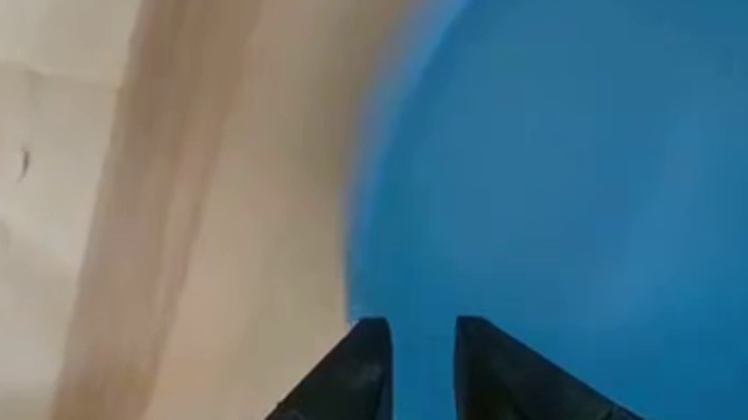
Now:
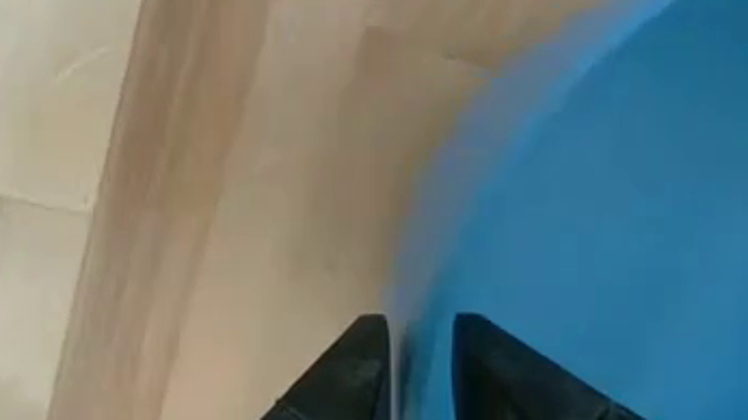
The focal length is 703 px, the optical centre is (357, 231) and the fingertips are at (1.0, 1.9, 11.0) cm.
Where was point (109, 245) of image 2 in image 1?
[135, 119]
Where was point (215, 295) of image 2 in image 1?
[235, 172]
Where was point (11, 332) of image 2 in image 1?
[45, 202]
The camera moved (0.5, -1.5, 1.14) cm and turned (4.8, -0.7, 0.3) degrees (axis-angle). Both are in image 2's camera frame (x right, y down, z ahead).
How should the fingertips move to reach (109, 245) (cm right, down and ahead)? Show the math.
In image 1: (135, 119)
Lens distortion: small
Without the rotation = (135, 119) rotated by (-4.8, 0.7, -0.3) degrees = (146, 180)
Disparity in y = 180 − 245 = -65 px
Pixels from centre = 180 − 231 = -51 px
Depth = (focal length × move down − pixels from centre × move ahead) ÷ disparity = (703 × (-1.5) − (-51) × 1.14) ÷ (-65) = (-1054.5 − (-58.14)) ÷ (-65) = -996.36 ÷ (-65) = 15.3 cm
Right of the camera = (x − centre x) × depth ÷ focal length = (109 − 357) × 15.3 ÷ 703 = -5.4 cm
Down from the camera = (y − centre y) × depth ÷ focal length = (245 − 231) × 15.3 ÷ 703 = 0.3 cm
From the fingertips = (right, down, depth) − fingertips = (-5.4, 0.3, 15.3) − (1.0, 1.9, 11.0) = (-6.4, -1.6, 4.3) cm
If I closed now, would that point be between the fingertips? no
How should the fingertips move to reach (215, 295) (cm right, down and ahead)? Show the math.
In image 1: (235, 172)
Lens distortion: small
Without the rotation = (235, 172) rotated by (-4.8, 0.7, -0.3) degrees = (244, 232)
Disparity in y = 232 − 295 = -63 px
Pixels from centre = 232 − 231 = 1 px
Depth = (focal length × move down − pixels from centre × move ahead) ÷ disparity = (703 × (-1.5) − 1 × 1.14) ÷ (-63) = (-1054.5 − 1.14) ÷ (-63) = -1055.64 ÷ (-63) = 16.8 cm
Right of the camera = (x − centre x) × depth ÷ focal length = (215 − 357) × 16.8 ÷ 703 = -3.4 cm
Down from the camera = (y − centre y) × depth ÷ focal length = (295 − 231) × 16.8 ÷ 703 = 1.5 cm
From the fingertips = (right, down, depth) − fingertips = (-3.4, 1.5, 16.8) − (1.0, 1.9, 11.0) = (-4.4, -0.4, 5.8) cm
If I closed now, would that point be between the fingertips? no
